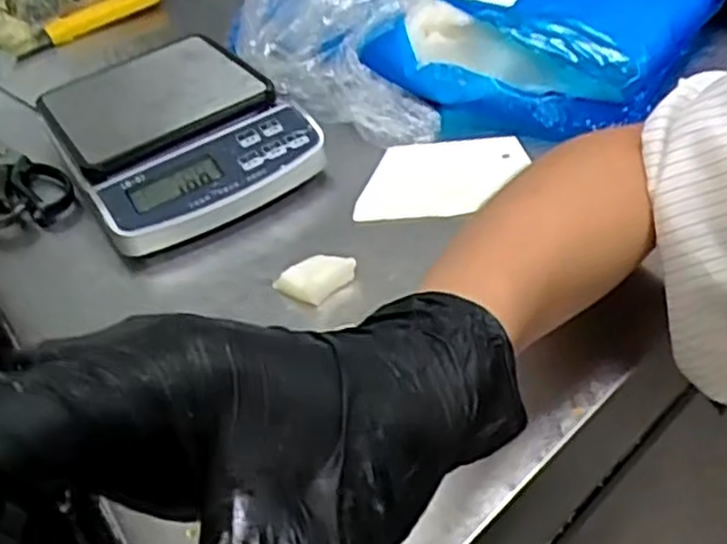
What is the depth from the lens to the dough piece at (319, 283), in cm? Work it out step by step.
Edge pixels: (296, 300), (353, 257)
Physical size parallel to the image plane ≈ 4.3 cm
Apparent size = √((353 - 296)² + (300 - 257)²) = 71 px
Focal length ≈ 760 px
Distance = focal length × physical size / apparent size = 760 × 4.3 / 71 = 46.0 cm
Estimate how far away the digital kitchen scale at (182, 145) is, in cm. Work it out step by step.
Edge pixels: (99, 221), (311, 116)
Physical size parallel to the image plane ≈ 17.7 cm
Apparent size = √((311 - 99)² + (221 - 116)²) = 237 px
Distance = focal length × physical size / apparent size = 760 × 17.7 / 237 = 56.8 cm
